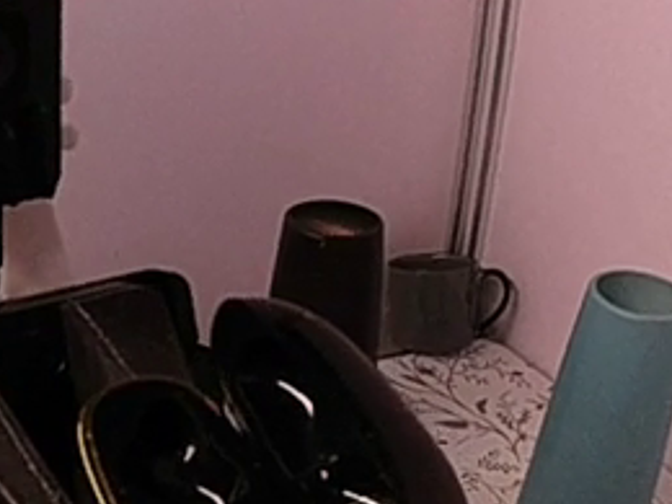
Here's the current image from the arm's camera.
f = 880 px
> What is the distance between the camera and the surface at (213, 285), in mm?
Looks like 833 mm.
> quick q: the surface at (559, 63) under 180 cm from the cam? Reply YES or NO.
YES
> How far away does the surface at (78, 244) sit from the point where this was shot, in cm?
Estimated at 74.8 cm.
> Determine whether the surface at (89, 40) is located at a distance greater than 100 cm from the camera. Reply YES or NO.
NO
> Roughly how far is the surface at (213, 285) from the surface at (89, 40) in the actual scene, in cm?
Around 26.7 cm.
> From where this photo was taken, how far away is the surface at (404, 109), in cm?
Roughly 86.3 cm.
